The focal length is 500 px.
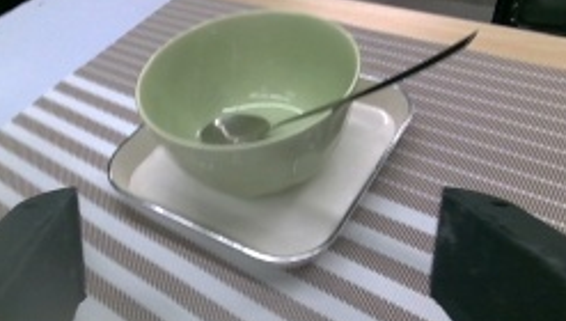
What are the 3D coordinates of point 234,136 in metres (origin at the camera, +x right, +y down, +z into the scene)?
(-0.030, -0.015, 0.304)

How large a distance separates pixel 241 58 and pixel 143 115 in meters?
0.09

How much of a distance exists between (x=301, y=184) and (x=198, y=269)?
7.7cm

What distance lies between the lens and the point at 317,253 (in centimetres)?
24.0

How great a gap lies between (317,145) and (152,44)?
239 mm

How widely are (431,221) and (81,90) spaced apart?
284mm

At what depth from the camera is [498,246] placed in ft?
0.25

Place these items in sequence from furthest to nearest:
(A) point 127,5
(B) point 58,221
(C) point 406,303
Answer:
1. (A) point 127,5
2. (C) point 406,303
3. (B) point 58,221

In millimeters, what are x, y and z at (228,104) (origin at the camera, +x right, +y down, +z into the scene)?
(-36, -36, 323)

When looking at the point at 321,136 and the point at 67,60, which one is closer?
the point at 321,136

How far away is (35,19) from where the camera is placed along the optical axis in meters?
0.49

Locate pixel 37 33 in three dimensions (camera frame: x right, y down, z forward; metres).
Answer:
(-0.243, -0.127, 0.471)

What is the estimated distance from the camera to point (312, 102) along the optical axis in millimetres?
304

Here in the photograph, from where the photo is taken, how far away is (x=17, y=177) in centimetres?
32.5

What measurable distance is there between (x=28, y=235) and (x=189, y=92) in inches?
9.91

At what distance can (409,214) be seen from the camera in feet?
0.90

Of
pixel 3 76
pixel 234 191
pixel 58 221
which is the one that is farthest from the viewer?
pixel 3 76

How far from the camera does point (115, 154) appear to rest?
302 mm

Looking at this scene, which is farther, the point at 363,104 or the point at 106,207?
the point at 363,104

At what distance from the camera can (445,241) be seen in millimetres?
90

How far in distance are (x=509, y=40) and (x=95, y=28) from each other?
1.164 feet

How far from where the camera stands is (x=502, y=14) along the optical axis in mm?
887

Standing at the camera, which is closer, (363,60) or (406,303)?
(406,303)
